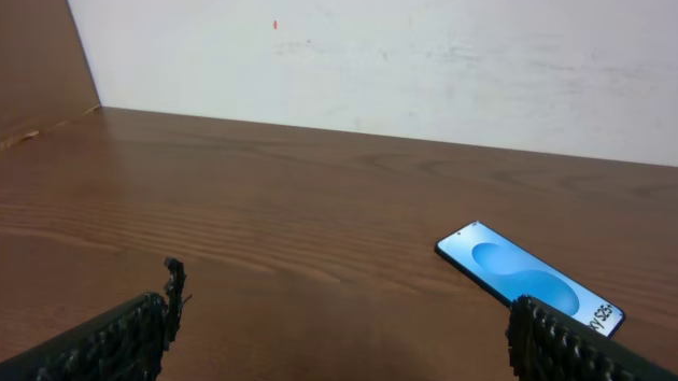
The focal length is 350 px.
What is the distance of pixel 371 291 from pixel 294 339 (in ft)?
0.270

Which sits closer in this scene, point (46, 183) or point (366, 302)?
point (366, 302)

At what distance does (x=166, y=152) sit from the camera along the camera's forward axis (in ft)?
1.704

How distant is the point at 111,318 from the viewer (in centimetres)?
7.5

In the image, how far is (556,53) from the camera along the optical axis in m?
0.508

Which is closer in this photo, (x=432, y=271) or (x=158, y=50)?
(x=432, y=271)

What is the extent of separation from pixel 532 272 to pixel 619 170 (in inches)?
13.78

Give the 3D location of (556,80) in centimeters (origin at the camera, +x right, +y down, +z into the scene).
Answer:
(33.3, -16.9, 52.7)

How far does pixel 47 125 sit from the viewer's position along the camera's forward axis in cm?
56.6

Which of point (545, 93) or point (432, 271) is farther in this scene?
point (545, 93)

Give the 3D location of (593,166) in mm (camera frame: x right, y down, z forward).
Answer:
(409, -39, 553)

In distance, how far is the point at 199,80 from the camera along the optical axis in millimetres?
603

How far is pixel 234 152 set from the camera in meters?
0.531

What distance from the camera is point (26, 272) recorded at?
1.016 feet

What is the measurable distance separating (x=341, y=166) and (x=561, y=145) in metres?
0.377

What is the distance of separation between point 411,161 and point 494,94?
175 mm

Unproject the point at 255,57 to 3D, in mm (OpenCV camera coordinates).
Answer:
(-136, -217, 570)

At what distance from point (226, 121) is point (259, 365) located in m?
0.481

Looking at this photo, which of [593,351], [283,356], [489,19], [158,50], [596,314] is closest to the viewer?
[593,351]

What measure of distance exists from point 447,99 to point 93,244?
513 mm

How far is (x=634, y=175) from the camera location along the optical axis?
0.531m

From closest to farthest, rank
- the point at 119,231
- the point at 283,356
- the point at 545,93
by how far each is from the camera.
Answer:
the point at 283,356 < the point at 119,231 < the point at 545,93

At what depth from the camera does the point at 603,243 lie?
38.5 centimetres
